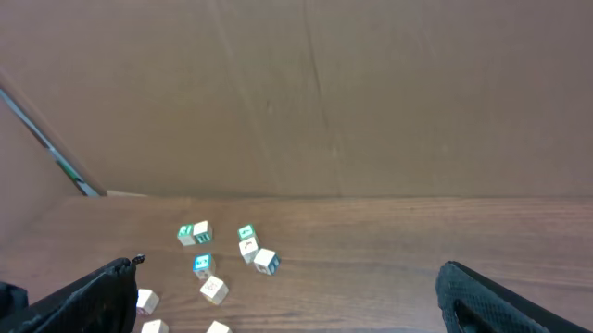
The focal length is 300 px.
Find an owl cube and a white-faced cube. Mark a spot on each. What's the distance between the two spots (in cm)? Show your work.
Owl cube: at (205, 265), depth ≈ 54.0 cm
White-faced cube: at (266, 260), depth ≈ 51.7 cm
Gap across the image ≈ 11.4 cm
Depth gap = 54.0 − 51.7 = 2.3 cm
Total distance = √(gap across the image² + depth gap²) = √(11.4² + 2.3²) = 11.6 cm
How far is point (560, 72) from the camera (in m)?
0.390
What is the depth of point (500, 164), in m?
0.494
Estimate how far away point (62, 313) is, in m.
0.064
